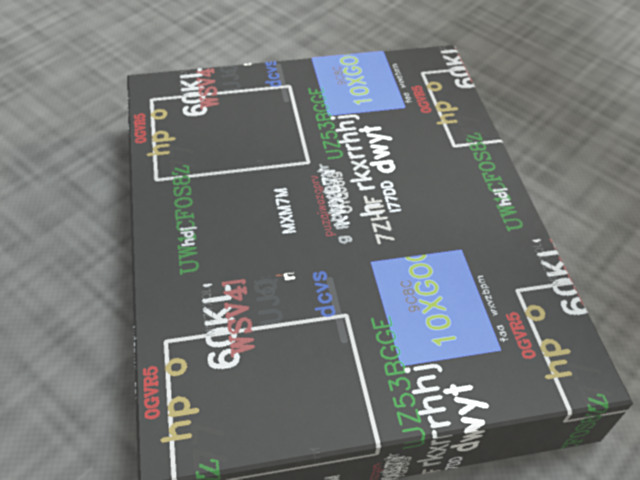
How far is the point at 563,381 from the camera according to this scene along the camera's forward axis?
0.167 m

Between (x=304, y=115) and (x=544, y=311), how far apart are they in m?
0.096

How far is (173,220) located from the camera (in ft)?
0.641

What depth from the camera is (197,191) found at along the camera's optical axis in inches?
7.96

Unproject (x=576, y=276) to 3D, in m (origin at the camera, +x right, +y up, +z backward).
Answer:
(0.079, -0.011, -0.217)

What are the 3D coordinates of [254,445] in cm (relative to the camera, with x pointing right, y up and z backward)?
(-1.5, -4.6, -15.5)

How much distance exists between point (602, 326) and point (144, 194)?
5.46 inches

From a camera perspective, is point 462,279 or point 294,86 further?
point 294,86

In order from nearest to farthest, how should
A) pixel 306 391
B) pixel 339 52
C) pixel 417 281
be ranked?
pixel 306 391 < pixel 417 281 < pixel 339 52

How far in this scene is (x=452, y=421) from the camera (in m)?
0.160

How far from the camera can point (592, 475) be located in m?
0.178

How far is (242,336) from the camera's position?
0.173 metres

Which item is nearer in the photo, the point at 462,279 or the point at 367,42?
the point at 462,279

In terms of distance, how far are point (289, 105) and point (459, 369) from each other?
0.104 metres

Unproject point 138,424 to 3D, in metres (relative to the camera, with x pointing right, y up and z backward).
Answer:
(-0.041, -0.042, -0.158)

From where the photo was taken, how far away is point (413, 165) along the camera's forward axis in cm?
21.1

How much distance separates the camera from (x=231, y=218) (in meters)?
0.196

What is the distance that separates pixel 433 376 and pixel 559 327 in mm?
36

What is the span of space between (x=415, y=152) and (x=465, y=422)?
8.8cm

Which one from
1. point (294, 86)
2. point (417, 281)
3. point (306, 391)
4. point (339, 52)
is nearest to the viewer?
point (306, 391)

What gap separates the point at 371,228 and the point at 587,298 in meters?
0.072

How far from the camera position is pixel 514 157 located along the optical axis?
0.249 metres

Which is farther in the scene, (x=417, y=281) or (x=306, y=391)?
(x=417, y=281)
